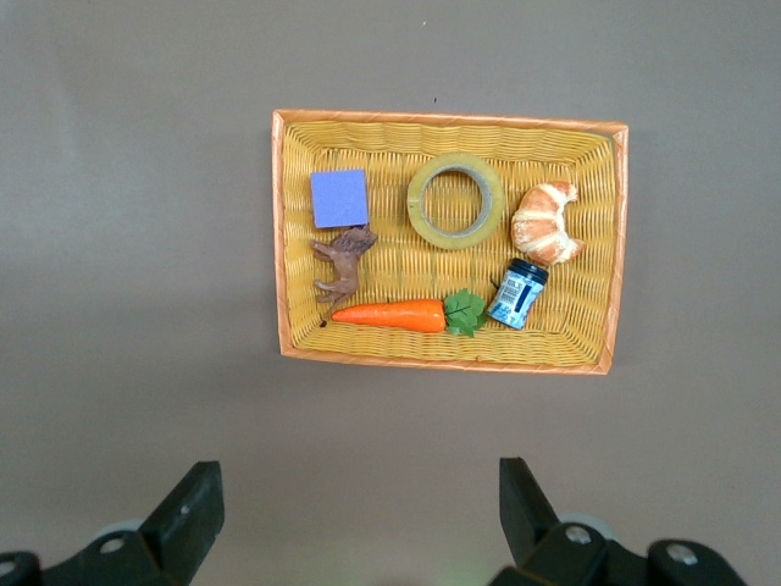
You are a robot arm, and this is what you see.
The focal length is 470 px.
Would a leftward move of the gripper carry it away from the tape? (Y/N)

Y

Down or up — which way should the gripper shift in the frame to retreat from the small bottle?

down

Answer left or right: which side of the small bottle is the hand on in the photo?

left

In the frame, are the gripper jaws left or right of the tan bun-like toy?

left

Hey, in this wrist-cam shot, is the tape down or up from the small bottle?

up

